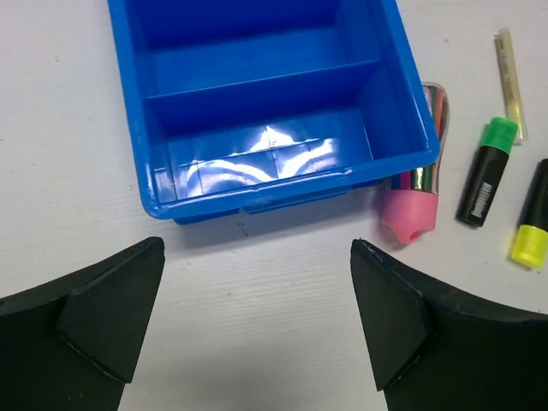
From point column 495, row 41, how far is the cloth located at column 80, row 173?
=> I can't tell, because I don't see any cloth.
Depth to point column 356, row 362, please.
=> 28.3 cm or so.
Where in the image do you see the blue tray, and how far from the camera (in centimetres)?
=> column 137, row 128, 21.9 cm
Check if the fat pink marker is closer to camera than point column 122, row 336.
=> Nope
